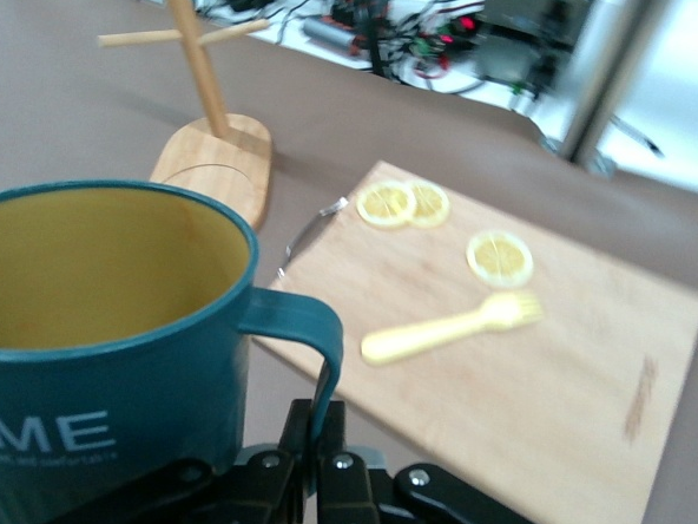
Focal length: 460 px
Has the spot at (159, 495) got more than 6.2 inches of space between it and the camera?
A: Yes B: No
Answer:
B
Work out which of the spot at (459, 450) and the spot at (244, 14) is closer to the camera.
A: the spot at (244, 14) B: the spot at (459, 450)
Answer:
B
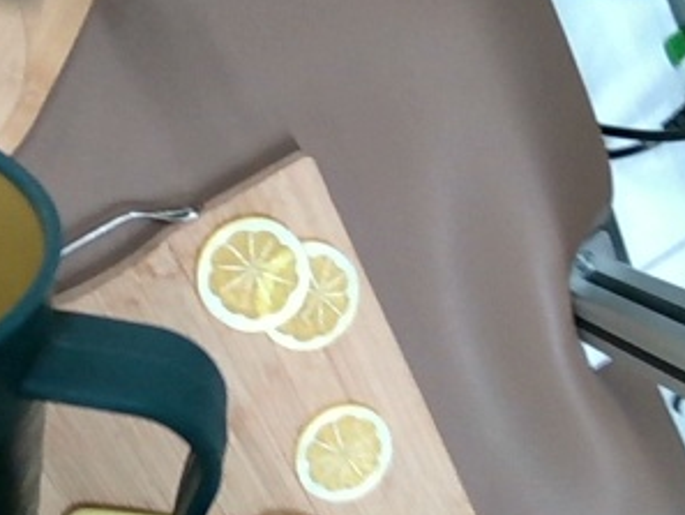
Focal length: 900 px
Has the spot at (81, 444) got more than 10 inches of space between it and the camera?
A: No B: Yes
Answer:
B
